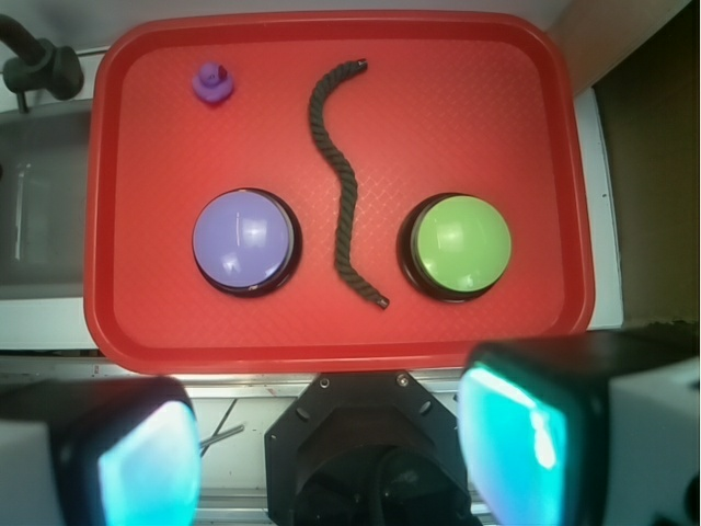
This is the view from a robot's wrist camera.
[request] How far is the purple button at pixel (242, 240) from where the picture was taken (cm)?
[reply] around 26.5 centimeters
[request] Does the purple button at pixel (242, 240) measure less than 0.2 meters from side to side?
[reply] yes
